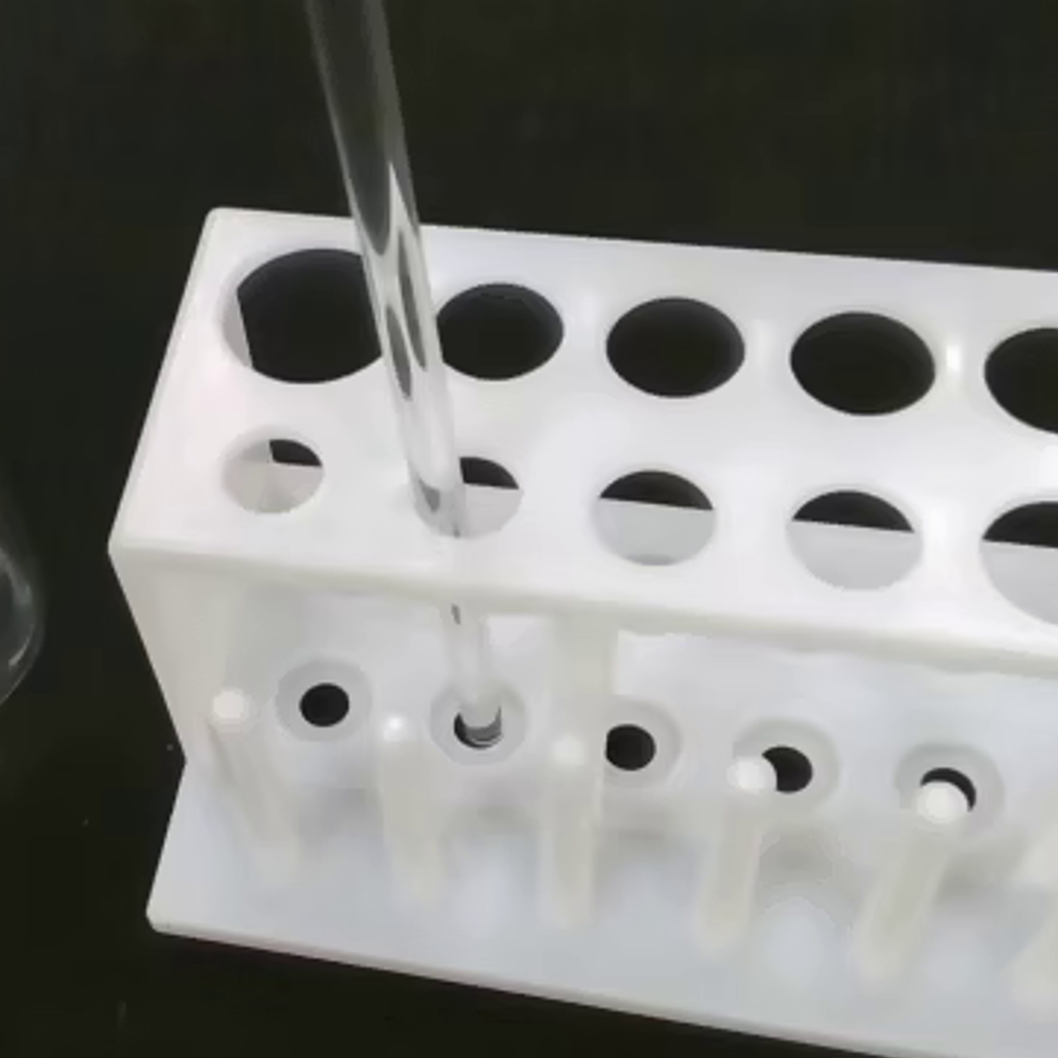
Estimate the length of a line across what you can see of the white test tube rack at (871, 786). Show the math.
True size: about 13.1 cm
Opposite edges: (655, 1013), (713, 251)
Size in the image = sqrt((713 - 655)^2 + (1013 - 251)^2) = 764 px
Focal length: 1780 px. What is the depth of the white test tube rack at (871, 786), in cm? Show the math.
Distance from the camera = focal length * true size / size in the image = 1780 * 13.1 / 764 = 30.5 cm
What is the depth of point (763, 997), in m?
0.309
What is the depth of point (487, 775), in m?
0.336
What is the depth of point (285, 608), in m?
0.359
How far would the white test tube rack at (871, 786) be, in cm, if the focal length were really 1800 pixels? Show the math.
Distance from the camera = focal length * true size / size in the image = 1800 * 13.1 / 764 = 30.9 cm
